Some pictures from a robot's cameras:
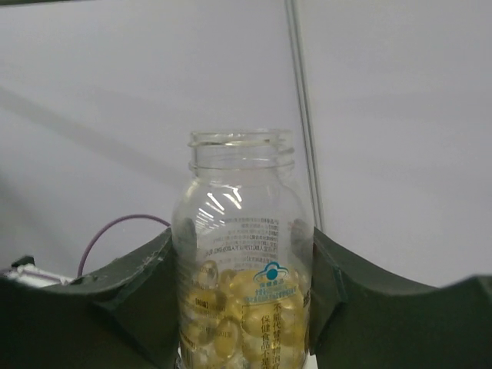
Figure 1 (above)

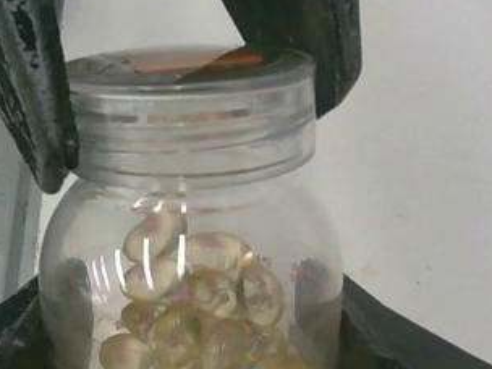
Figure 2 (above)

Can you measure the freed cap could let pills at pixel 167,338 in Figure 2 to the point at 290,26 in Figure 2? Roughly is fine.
0.05 metres
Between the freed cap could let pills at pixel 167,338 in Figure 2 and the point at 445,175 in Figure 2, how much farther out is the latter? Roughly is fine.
0.31 metres
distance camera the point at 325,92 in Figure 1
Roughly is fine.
0.91 metres
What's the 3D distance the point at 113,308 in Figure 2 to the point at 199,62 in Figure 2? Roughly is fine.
0.04 metres
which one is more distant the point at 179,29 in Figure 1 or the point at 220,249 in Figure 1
the point at 179,29 in Figure 1
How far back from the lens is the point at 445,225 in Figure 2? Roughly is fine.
0.38 metres
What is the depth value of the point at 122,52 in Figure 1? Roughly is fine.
0.69 metres
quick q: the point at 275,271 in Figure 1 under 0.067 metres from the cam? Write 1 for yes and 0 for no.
0
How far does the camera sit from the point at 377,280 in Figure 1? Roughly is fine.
0.07 metres
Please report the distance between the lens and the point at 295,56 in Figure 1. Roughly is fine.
0.92 metres
